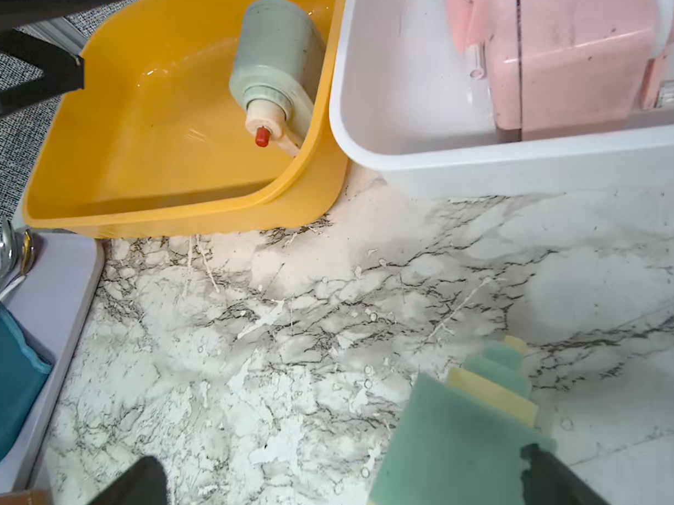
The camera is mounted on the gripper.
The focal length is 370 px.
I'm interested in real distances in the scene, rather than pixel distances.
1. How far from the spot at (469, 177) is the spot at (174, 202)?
I'd say 316mm.
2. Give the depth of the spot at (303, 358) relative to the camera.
Its depth is about 263mm.
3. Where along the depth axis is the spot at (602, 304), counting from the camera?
Depth: 192mm.
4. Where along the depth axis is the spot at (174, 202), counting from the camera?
It's about 398mm away.
